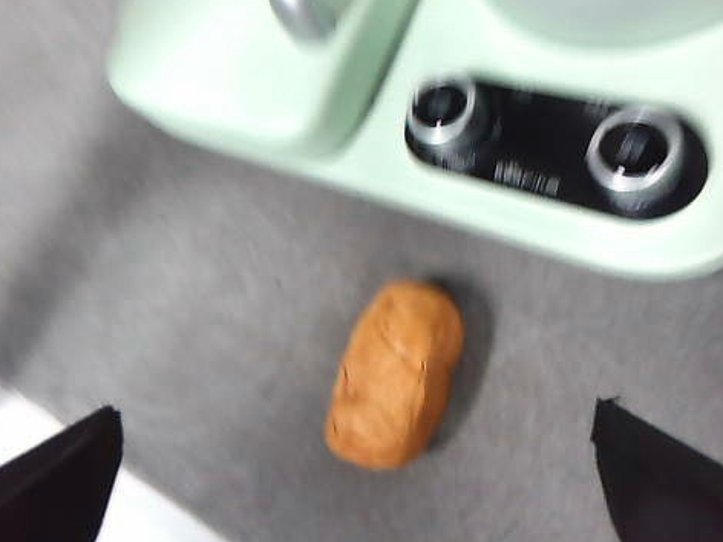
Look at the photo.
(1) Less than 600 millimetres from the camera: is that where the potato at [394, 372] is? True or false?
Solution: true
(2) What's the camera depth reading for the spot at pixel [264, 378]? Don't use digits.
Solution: four hundred four millimetres
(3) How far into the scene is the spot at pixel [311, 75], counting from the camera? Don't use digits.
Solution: three hundred twenty-nine millimetres
